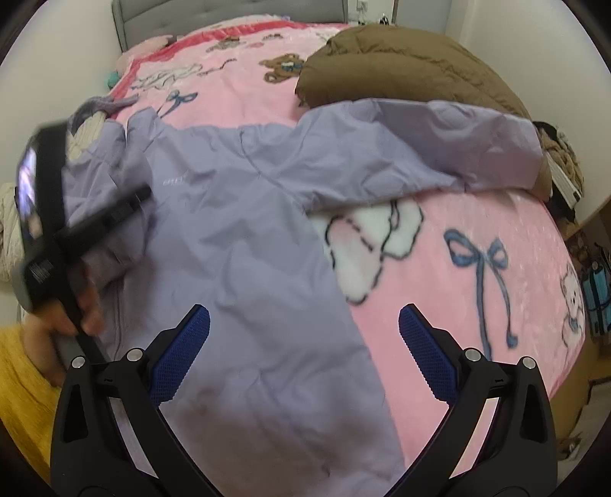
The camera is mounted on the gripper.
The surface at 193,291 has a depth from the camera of 22.1 cm.
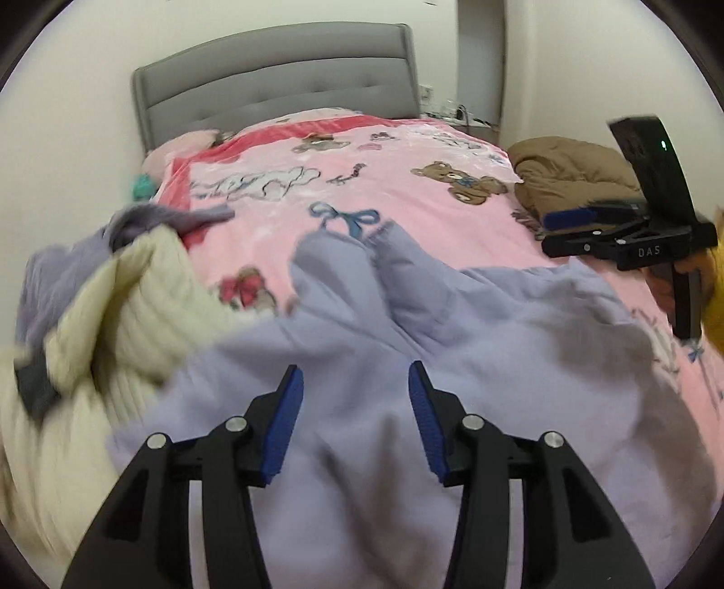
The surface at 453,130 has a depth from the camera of 102.4 cm.
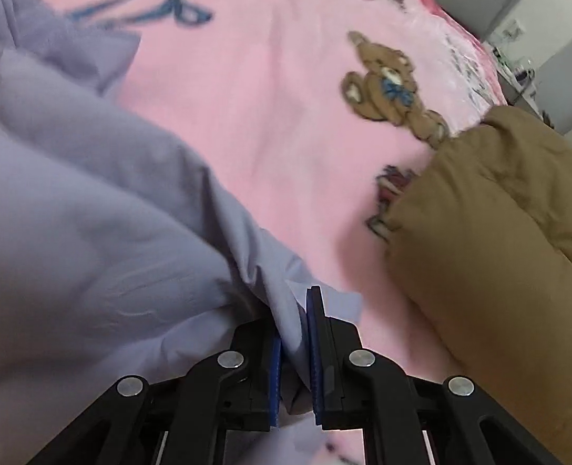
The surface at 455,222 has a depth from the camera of 21.1 cm.
